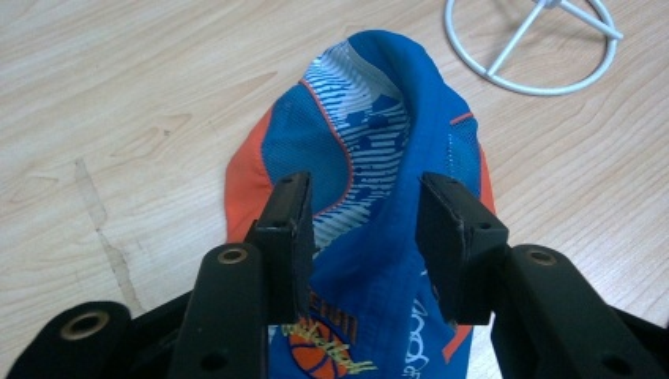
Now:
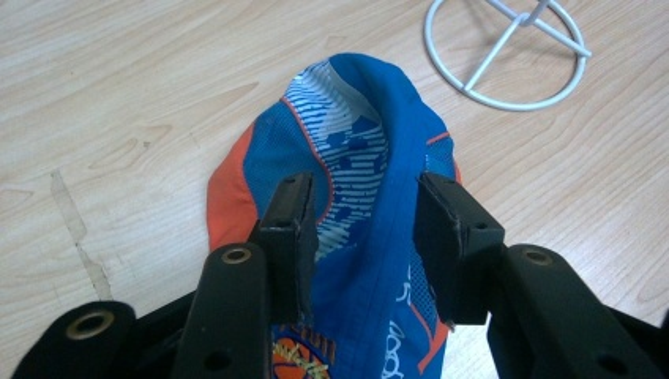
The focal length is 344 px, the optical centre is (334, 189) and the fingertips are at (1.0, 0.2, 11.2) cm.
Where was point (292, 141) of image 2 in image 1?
[311, 122]
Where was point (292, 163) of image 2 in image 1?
[311, 144]
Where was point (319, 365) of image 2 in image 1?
[339, 345]
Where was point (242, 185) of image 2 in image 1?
[260, 169]
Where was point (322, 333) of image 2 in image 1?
[343, 309]
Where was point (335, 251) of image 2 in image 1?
[354, 230]
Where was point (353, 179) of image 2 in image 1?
[374, 159]
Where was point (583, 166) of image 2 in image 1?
[617, 151]
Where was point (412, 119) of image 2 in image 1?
[435, 96]
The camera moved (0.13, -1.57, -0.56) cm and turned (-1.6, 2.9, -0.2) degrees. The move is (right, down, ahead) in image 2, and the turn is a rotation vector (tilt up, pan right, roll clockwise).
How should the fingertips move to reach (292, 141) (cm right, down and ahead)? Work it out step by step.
In image 1: (311, 122)
Lens distortion: small
Without the rotation = (311, 122) rotated by (1.6, -2.9, 0.2) degrees = (294, 112)
Shift in y = 112 - 141 = -29 px
Pixels from centre = 112 - 189 = -77 px
Depth = (focal length * move down - pixels from centre * move ahead) / shift = (344 * (-1.57) - (-77) * (-0.56)) / (-29) = (-540.08 - 43.12) / (-29) = -583.2 / (-29) = 20.1 cm
Right of the camera = (x - centre x) * depth / focal length = (292 - 334) * 20.1 / 344 = -2.5 cm
Down from the camera = (y - centre y) * depth / focal length = (141 - 189) * 20.1 / 344 = -2.8 cm
From the fingertips = (right, down, depth) - fingertips = (-2.5, -2.8, 20.1) - (1.0, 0.2, 11.2) = (-3.5, -3.0, 8.9) cm
Is that point where the fingertips would close? no
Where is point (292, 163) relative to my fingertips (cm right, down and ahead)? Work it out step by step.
In image 1: (311, 144)
Lens distortion: small
Without the rotation = (311, 144) rotated by (1.6, -2.9, 0.2) degrees = (293, 134)
Shift in y = 134 - 163 = -29 px
Pixels from centre = 134 - 189 = -55 px
Depth = (focal length * move down - pixels from centre * move ahead) / shift = (344 * (-1.57) - (-55) * (-0.56)) / (-29) = (-540.08 - 30.8) / (-29) = -570.88 / (-29) = 19.7 cm
Right of the camera = (x - centre x) * depth / focal length = (292 - 334) * 19.7 / 344 = -2.4 cm
Down from the camera = (y - centre y) * depth / focal length = (163 - 189) * 19.7 / 344 = -1.5 cm
From the fingertips = (right, down, depth) - fingertips = (-2.4, -1.5, 19.7) - (1.0, 0.2, 11.2) = (-3.4, -1.7, 8.5) cm
Is that point where the fingertips would close? no
